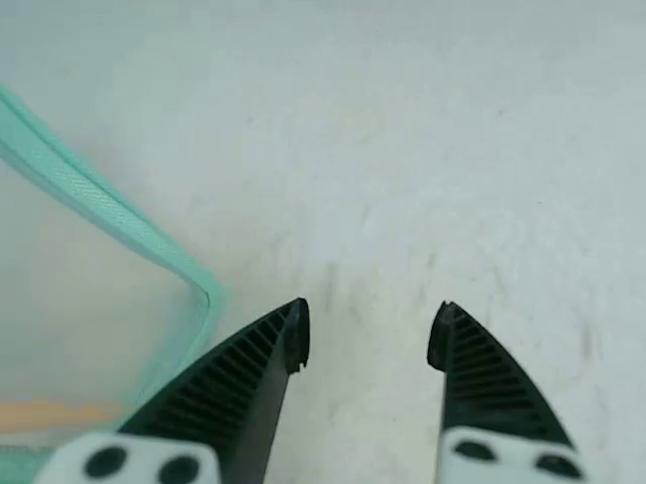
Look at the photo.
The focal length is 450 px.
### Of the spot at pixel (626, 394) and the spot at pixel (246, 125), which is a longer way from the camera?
the spot at pixel (246, 125)

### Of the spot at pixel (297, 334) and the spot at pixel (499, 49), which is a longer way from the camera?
the spot at pixel (499, 49)

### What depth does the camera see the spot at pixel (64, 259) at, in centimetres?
about 28.1 centimetres

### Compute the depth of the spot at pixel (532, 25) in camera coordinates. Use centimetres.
about 29.4 centimetres

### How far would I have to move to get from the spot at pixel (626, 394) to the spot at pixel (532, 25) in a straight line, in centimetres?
about 22.8 centimetres

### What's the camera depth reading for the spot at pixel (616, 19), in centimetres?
about 28.3 centimetres

